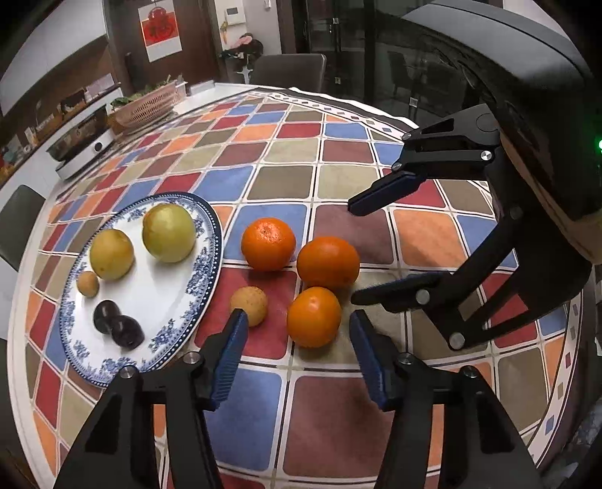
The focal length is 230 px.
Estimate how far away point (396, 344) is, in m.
0.14
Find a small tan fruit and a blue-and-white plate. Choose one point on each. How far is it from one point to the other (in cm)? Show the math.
Small tan fruit: at (251, 299), depth ≈ 14.2 cm
Blue-and-white plate: at (168, 298), depth ≈ 16.6 cm
Difference in the image plane ≈ 7.7 cm
Depth difference = 16.6 − 14.2 = 2.4 cm
Total distance = √(difference in the image plane² + depth difference²) = √(7.7² + 2.4²) = 8.1 cm
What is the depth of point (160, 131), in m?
0.46
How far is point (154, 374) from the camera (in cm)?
6.6
